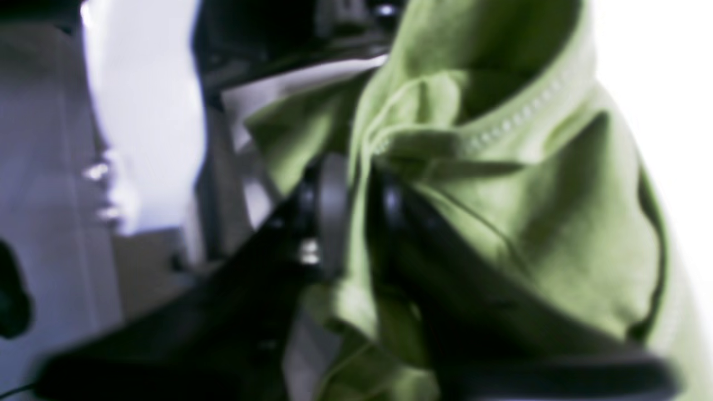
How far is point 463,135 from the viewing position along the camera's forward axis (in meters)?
0.121
